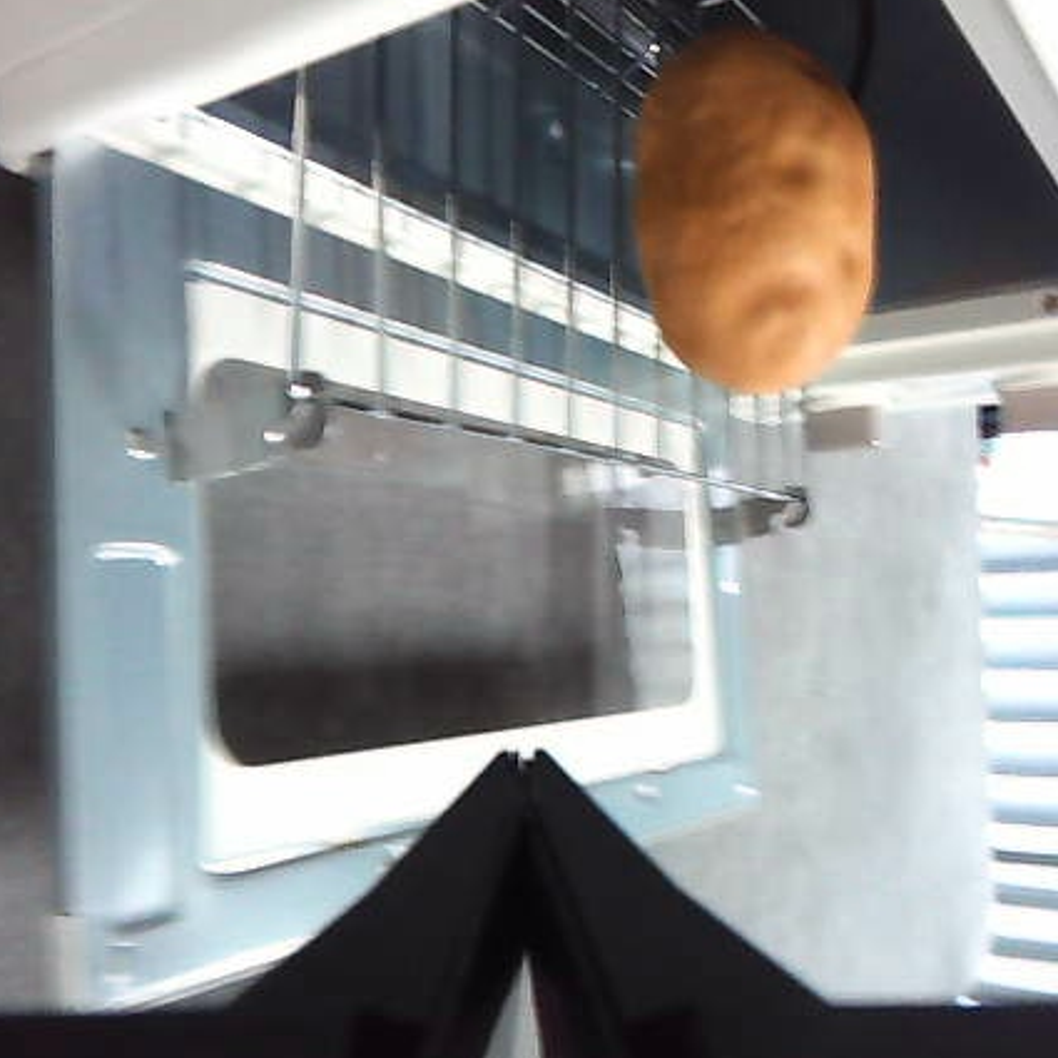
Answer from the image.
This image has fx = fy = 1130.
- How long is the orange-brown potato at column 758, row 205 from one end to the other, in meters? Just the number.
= 0.091
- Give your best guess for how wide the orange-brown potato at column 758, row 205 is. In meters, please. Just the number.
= 0.060
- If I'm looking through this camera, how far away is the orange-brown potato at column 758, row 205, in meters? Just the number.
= 0.262
